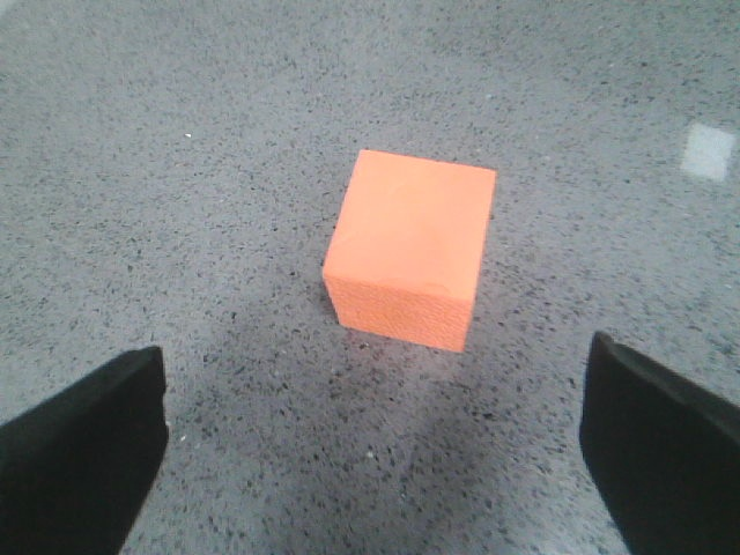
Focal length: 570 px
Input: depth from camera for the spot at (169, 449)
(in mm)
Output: 256mm.
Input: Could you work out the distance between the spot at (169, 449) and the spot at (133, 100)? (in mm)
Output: About 215mm, straight-line.
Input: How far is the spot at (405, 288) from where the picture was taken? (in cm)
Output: About 22cm from the camera.
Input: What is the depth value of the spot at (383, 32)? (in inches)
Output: Its depth is about 14in.
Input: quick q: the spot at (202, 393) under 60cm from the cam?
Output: Yes
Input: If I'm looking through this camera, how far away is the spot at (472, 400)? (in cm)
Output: About 25cm.
